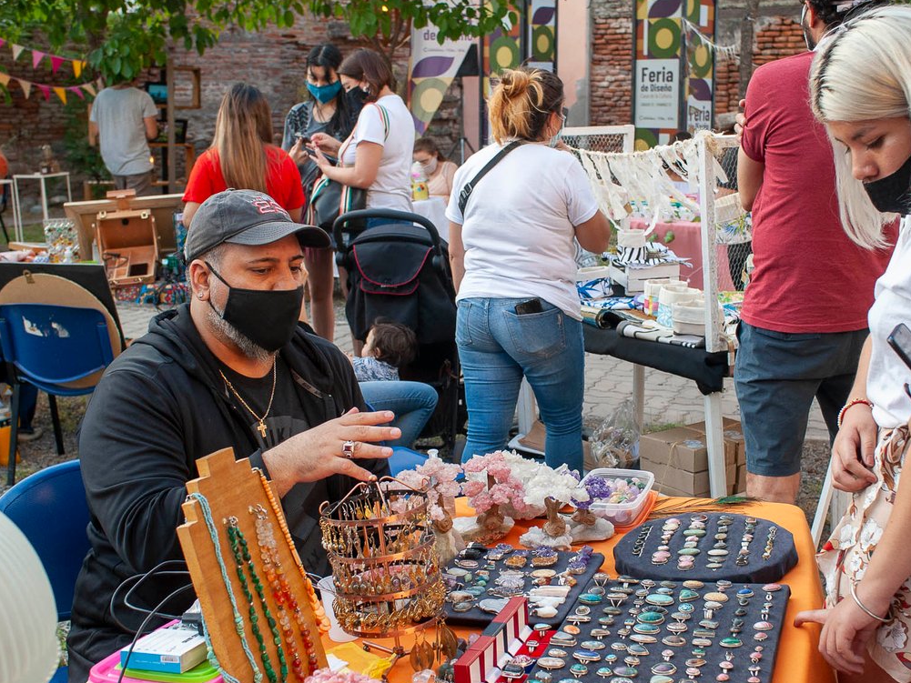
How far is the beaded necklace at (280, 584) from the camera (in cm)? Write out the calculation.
Opposite edges: (261, 505), (309, 675)
Physical size ≈ 27.1 cm
Apparent size = √((309 - 261)² + (675 - 505)²) = 177 px
Focal length ≈ 1090 px
Depth = focal length · physical size / apparent size = 1090 · 27.1 / 177 = 166.9 cm
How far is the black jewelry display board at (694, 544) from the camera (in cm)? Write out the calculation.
Opposite edges: (614, 548), (797, 554)
Physical size ≈ 36.9 cm
Apparent size = √((797 - 614)² + (554 - 548)²) = 183 px
Depth = focal length · physical size / apparent size = 1090 · 36.9 / 183 = 219.8 cm
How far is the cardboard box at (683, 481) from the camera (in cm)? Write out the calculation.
Opposite edges: (654, 480), (709, 482)
Physical size ≈ 23.6 cm
Apparent size = √((709 - 654)² + (482 - 480)²) = 55 px
Depth = focal length · physical size / apparent size = 1090 · 23.6 / 55 = 467.7 cm
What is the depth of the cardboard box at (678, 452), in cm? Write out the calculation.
Opposite edges: (639, 449), (707, 449)
Physical size ≈ 29.8 cm
Apparent size = 707 - 639 = 68 px
Depth = focal length · physical size / apparent size = 1090 · 29.8 / 68 = 477.7 cm
